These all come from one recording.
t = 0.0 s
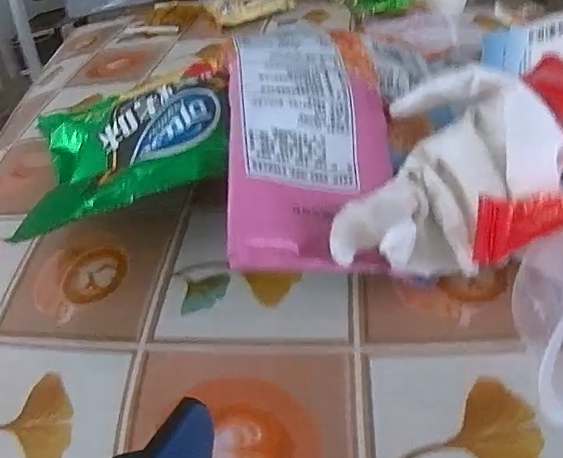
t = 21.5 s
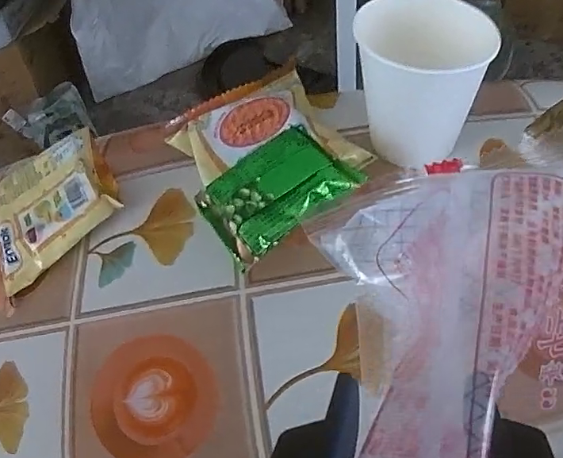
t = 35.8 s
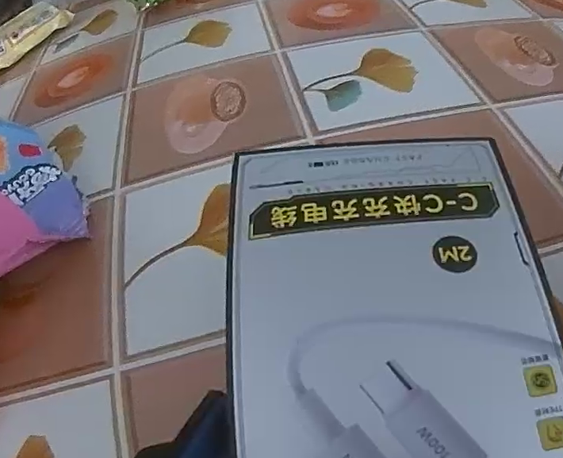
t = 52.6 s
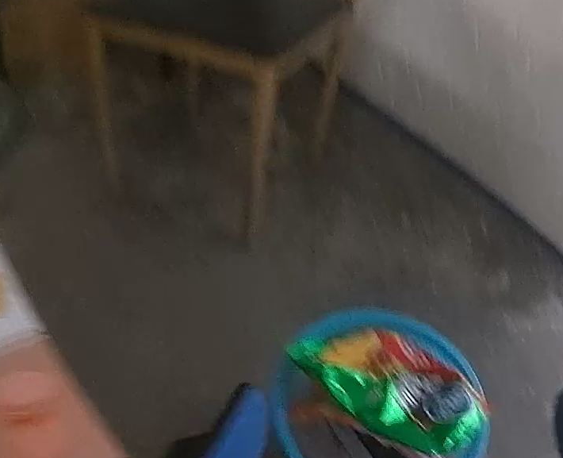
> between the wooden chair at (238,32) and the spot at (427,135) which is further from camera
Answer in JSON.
{"result": "spot at (427,135)"}
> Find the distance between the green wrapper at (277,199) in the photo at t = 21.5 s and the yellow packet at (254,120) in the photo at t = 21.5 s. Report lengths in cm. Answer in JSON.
{"result_cm": 7.0}
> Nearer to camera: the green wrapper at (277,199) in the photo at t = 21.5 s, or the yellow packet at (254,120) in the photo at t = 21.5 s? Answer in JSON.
{"result": "green wrapper"}
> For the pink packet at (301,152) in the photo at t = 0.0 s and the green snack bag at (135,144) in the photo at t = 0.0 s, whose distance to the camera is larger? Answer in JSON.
{"result": "green snack bag"}
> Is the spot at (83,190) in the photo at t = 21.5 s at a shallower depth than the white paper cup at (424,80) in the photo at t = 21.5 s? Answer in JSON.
{"result": false}
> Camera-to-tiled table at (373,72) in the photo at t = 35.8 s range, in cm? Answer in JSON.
{"result_cm": 26.9}
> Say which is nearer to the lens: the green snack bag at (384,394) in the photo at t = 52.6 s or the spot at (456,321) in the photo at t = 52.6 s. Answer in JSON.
{"result": "green snack bag at (384,394) in the photo at t = 52.6 s"}
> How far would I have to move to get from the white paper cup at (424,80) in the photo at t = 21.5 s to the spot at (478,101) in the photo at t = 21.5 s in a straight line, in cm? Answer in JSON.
{"result_cm": 11.2}
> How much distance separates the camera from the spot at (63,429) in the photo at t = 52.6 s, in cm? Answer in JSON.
{"result_cm": 22.6}
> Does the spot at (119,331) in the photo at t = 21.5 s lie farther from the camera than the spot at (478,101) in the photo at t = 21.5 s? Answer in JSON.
{"result": false}
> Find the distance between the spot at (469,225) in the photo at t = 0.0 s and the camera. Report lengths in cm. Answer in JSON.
{"result_cm": 20.4}
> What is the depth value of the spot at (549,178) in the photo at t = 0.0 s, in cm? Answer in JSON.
{"result_cm": 18.1}
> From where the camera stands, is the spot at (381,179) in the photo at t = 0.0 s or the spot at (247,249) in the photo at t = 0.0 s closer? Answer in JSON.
{"result": "spot at (247,249) in the photo at t = 0.0 s"}
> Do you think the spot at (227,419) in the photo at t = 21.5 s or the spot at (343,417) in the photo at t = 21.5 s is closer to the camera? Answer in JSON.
{"result": "spot at (343,417) in the photo at t = 21.5 s"}
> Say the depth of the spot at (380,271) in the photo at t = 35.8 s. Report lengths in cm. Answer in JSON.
{"result_cm": 11.1}
